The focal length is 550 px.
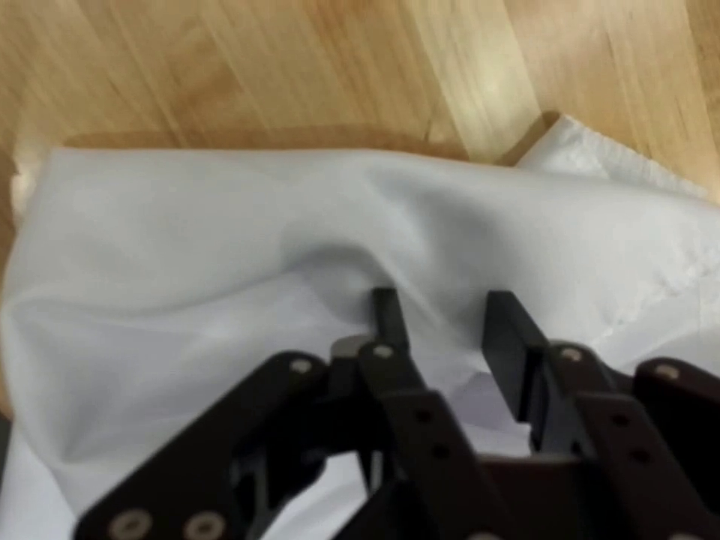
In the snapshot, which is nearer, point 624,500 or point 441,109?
point 624,500

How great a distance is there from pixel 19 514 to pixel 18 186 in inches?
4.55

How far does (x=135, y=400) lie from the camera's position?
6.54 inches

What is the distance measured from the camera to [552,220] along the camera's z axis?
164 millimetres

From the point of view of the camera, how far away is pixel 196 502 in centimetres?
8.1

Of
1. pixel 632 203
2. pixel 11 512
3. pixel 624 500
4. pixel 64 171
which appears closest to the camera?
pixel 624 500

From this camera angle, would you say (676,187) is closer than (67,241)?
No

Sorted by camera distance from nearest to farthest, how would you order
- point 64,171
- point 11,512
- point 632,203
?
point 64,171 → point 632,203 → point 11,512

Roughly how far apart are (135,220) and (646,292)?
158 mm

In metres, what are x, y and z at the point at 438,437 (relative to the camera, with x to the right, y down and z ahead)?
(0.013, 0.027, 0.090)

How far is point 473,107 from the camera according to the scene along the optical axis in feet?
0.564

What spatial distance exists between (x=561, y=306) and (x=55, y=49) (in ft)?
0.536

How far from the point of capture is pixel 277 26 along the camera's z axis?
154mm

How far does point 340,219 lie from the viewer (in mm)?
160

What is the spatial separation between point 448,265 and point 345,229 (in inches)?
1.33

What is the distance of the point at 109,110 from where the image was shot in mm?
155

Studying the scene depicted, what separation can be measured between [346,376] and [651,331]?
12.0 cm

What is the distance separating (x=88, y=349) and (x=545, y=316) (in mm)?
138

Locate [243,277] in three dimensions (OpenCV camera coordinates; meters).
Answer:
(-0.035, 0.002, 0.163)

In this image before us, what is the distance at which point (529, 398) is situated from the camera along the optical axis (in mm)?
137

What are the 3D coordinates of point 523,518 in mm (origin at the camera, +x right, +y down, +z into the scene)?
(24, 37, 82)

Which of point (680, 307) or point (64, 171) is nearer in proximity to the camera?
point (64, 171)

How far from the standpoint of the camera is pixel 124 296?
15.7cm
